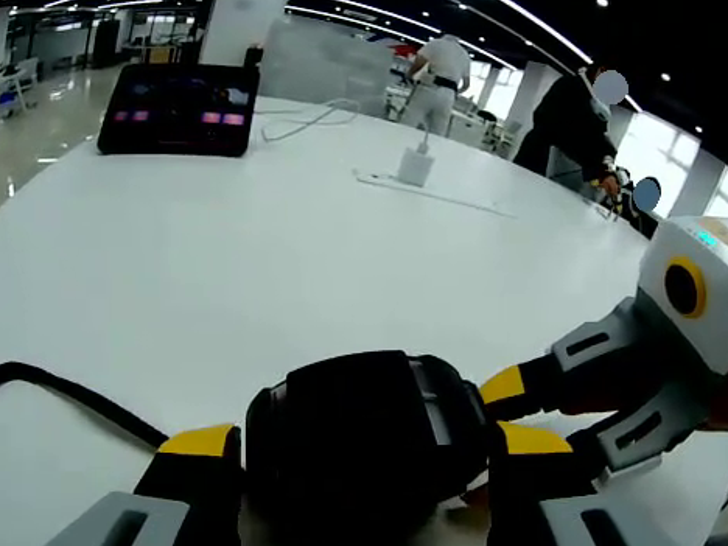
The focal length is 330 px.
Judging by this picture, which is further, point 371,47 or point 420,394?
point 371,47

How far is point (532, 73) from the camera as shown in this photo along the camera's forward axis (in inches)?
188.36

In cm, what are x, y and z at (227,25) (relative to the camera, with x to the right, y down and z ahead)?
(-178.6, -318.2, 307.2)

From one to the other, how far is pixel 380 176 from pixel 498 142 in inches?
198.69

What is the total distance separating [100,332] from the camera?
0.526 feet

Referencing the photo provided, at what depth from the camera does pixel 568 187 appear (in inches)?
49.82

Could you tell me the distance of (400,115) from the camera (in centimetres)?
267.2

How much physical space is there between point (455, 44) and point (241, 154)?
8.885 ft

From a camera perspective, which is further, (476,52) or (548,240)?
(476,52)

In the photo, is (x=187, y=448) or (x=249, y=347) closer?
(x=187, y=448)

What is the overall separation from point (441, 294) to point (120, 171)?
41.1 cm

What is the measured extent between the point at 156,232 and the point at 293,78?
35.03 inches

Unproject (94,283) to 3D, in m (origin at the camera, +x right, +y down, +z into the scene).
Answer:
(-0.204, 0.007, 0.186)

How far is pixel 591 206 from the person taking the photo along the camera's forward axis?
1155mm

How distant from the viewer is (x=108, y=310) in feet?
0.574

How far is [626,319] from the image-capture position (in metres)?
0.138

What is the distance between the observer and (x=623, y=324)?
137 mm

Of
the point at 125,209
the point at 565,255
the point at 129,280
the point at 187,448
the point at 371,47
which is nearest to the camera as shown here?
the point at 187,448

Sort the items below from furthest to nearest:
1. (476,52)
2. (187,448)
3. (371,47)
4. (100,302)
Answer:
1. (476,52)
2. (371,47)
3. (100,302)
4. (187,448)

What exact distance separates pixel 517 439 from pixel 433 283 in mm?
219

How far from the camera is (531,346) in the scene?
26.4 centimetres

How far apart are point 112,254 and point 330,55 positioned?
3.282ft

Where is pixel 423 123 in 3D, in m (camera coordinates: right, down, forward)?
(0.495, -1.262, 2.539)
